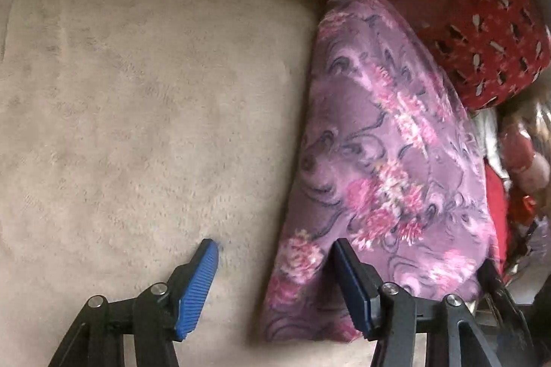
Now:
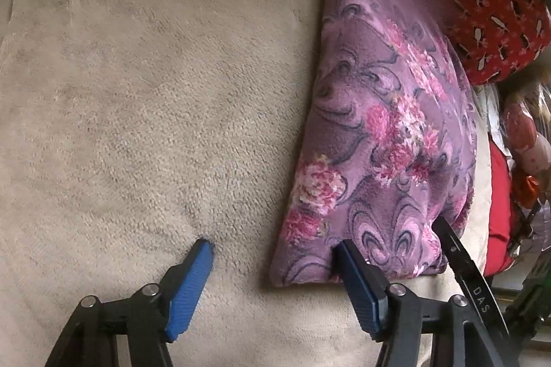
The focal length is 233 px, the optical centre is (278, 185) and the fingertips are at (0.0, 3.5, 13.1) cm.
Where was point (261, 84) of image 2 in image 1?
[247, 153]
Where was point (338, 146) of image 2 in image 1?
[317, 223]
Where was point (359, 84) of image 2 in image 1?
[341, 159]
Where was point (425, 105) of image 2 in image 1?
[410, 163]
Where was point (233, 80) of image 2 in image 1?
[220, 150]
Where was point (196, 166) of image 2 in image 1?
[187, 236]
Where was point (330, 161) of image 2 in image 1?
[309, 236]
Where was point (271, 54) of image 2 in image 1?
[259, 116]
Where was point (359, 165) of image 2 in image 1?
[336, 236]
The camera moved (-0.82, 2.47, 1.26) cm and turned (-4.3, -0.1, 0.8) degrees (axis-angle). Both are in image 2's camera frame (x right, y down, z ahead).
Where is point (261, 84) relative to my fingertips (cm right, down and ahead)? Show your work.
Match in image 1: (247, 153)
Lens distortion: too large to triangulate
Estimated depth: about 12.8 cm
Right of the camera: about -1.0 cm
Down from the camera: about -5.9 cm
From the fingertips = (right, down, depth) - fingertips = (-1.0, -5.9, 12.8) - (0.0, 3.5, 13.1) = (-1.0, -9.4, -0.3) cm
Is that point where the fingertips would close? no
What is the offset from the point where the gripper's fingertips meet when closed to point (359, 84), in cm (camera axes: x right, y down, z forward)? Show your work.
Match in image 1: (341, 159)
Lens distortion: too large to triangulate
Estimated depth: about 11.4 cm
Right of the camera: about 4.5 cm
Down from the camera: about -5.5 cm
From the fingertips = (right, down, depth) - fingertips = (4.5, -5.5, 11.4) - (0.0, 3.5, 13.1) = (4.5, -9.0, -1.7) cm
Is that point where the fingertips would close? no
